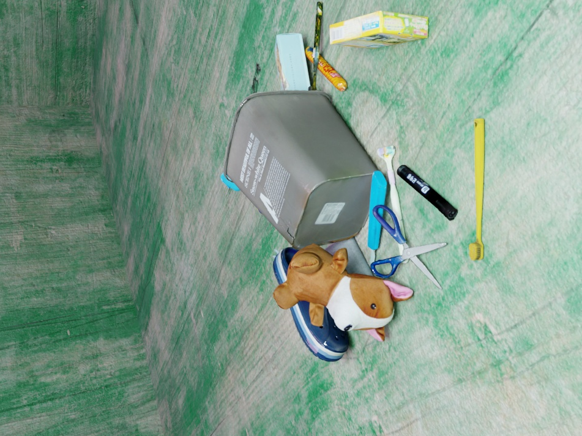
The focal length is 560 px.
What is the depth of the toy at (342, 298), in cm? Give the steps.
Endpoints: (288, 263), (392, 319)
True size ≈ 18.8 cm
Size in pixels = √((392 - 288)² + (319 - 263)²) = 118 px
Distance from the camera = focal length · true size / size in pixels = 560 · 18.8 / 118 = 89.2 cm
